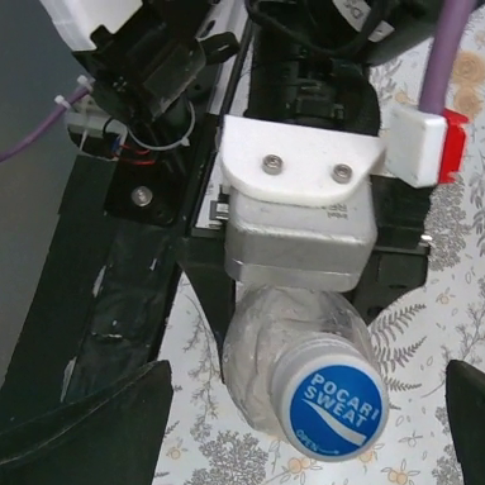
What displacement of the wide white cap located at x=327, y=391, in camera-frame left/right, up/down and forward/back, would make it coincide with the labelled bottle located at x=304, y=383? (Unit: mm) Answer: 6 left / 2 up / 1 back
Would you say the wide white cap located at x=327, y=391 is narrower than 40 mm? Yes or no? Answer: Yes
